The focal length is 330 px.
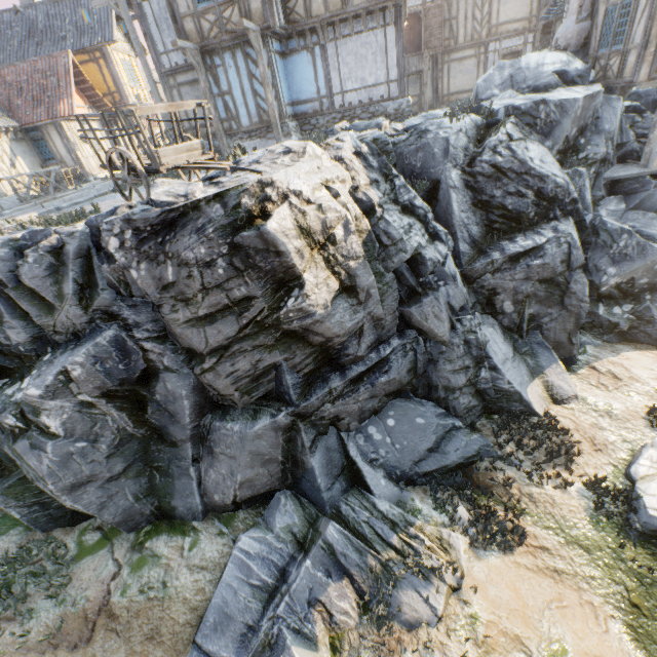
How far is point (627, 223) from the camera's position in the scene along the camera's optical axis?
13.3 meters

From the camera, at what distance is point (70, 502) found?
6941 mm

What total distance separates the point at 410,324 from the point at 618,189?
13.2 metres

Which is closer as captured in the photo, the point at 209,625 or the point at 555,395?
the point at 209,625

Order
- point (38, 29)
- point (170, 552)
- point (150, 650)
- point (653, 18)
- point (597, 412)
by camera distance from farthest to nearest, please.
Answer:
point (38, 29) > point (653, 18) > point (597, 412) > point (170, 552) > point (150, 650)

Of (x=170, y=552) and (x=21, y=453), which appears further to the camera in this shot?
(x=170, y=552)

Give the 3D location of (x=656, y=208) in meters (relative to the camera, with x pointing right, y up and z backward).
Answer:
(13.44, 4.90, -13.46)

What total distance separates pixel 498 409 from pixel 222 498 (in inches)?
305

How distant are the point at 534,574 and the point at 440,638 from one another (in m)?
2.45

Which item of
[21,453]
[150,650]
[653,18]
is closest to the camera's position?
[150,650]

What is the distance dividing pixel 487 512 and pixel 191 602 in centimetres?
664

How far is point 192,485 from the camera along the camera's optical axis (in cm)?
750

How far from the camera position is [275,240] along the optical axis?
5.64 m

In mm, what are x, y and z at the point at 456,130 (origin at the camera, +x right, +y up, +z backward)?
(3702, 5724, -9516)

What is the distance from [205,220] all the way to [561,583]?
975cm

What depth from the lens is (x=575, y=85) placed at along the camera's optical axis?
12.8 meters

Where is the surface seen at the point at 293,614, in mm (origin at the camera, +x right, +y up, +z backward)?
(-674, -5443, -6254)

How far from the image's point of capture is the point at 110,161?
6.70 meters

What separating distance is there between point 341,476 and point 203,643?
3.97 meters

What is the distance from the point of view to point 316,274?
6480 mm

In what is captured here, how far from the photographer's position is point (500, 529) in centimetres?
718

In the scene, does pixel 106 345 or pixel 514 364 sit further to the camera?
pixel 514 364

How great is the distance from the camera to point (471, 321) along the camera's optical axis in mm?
8852
